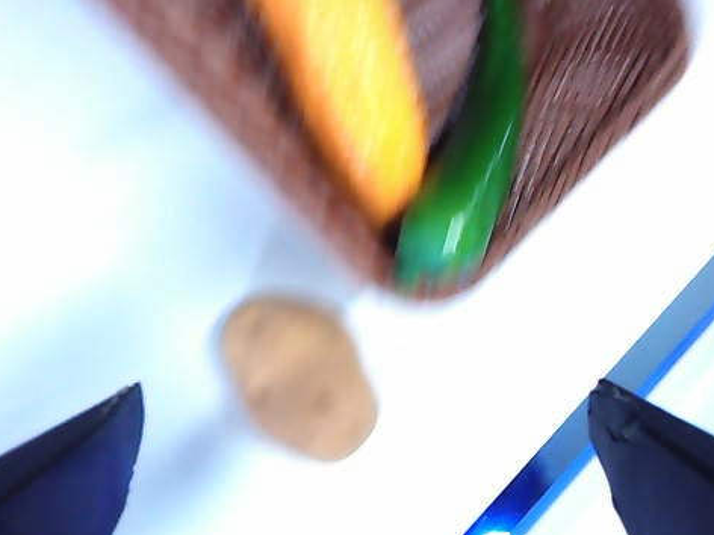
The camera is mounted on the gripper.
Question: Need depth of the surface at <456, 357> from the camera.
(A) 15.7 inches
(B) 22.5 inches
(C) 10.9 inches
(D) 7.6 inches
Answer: (A) 15.7 inches

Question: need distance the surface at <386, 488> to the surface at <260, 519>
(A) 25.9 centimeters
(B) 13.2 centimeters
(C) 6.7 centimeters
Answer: (C) 6.7 centimeters

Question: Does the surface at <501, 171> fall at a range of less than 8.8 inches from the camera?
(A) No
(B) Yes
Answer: (A) No

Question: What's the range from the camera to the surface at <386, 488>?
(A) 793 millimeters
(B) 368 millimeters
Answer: (B) 368 millimeters

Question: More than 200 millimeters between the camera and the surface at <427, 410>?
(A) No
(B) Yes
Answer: (B) Yes

